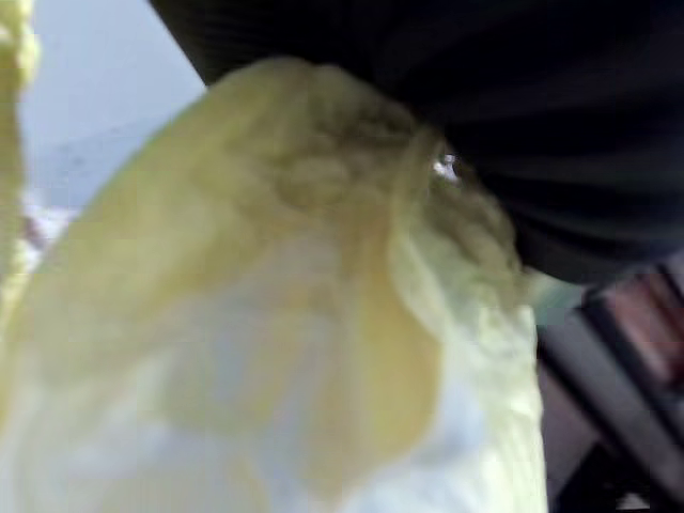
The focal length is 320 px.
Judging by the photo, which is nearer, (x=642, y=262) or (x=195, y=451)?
(x=195, y=451)

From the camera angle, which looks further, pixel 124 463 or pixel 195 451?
pixel 124 463

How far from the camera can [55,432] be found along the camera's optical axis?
0.368 ft

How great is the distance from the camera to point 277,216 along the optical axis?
88 millimetres

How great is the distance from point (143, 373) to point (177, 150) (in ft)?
0.245

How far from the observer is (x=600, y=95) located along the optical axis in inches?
2.87

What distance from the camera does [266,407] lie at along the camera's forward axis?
7.7 centimetres

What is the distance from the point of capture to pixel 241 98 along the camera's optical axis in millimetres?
122

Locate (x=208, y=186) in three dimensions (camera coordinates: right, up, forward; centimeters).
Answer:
(-3.9, 2.2, 8.9)

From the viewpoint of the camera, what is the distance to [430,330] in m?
0.080

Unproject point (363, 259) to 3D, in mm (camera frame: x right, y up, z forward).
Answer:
(3, 2, 86)

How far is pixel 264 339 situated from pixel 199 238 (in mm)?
31

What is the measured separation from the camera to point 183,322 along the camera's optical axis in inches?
3.22

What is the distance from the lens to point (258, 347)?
0.080 meters

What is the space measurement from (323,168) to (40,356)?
12.4 centimetres

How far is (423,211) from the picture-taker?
8.7 centimetres

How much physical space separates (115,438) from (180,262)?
0.063 metres

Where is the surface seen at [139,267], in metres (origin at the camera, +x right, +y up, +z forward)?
(-0.056, 0.000, 0.086)

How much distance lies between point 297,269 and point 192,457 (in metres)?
0.050
